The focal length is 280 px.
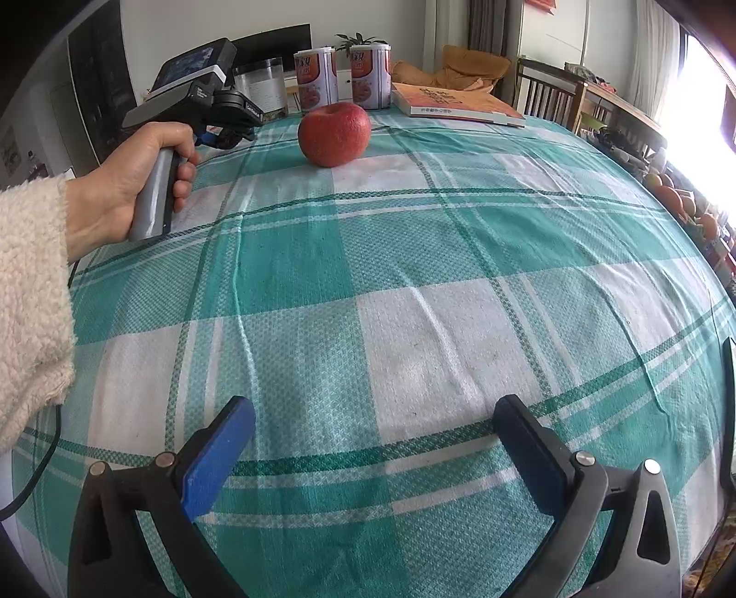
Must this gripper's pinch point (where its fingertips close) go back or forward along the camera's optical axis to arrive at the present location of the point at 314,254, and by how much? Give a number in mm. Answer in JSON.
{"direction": "forward", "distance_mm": 35}

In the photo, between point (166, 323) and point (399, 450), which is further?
point (166, 323)

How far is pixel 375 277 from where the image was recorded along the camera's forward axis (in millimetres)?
152

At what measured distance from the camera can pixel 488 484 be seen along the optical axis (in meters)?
0.090

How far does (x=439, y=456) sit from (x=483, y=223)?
15.5 centimetres

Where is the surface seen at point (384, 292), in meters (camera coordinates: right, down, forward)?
(0.006, -0.013, 0.146)

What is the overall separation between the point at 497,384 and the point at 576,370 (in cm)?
4.8

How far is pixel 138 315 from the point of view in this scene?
0.460ft

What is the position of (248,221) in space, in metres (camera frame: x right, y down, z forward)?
(-0.092, -0.071, 0.188)

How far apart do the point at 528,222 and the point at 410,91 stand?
361 millimetres

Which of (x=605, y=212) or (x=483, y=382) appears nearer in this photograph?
(x=483, y=382)

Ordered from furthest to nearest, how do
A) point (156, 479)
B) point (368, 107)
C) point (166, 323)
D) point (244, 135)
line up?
1. point (368, 107)
2. point (244, 135)
3. point (166, 323)
4. point (156, 479)

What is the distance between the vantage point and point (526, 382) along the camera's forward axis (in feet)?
0.374

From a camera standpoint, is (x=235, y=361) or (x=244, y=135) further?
(x=244, y=135)

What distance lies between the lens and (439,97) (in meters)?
0.352

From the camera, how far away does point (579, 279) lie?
0.496ft

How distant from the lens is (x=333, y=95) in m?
0.346

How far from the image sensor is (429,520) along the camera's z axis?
0.274 feet

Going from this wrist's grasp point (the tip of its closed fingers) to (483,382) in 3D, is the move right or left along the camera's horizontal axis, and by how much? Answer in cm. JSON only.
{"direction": "right", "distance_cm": 4.7}

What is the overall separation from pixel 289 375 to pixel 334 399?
2.3 centimetres

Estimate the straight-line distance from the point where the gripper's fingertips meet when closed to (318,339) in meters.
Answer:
0.037

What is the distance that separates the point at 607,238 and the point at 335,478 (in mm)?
274

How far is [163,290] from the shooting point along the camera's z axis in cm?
15.2

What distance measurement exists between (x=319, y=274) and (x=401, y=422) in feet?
0.298

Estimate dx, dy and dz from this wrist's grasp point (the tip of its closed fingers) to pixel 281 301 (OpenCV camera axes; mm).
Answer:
(-49, -45, 15)

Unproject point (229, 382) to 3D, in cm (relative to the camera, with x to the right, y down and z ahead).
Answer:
(-6.6, 3.0, 11.6)

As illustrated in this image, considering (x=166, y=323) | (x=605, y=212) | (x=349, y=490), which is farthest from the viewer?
(x=605, y=212)
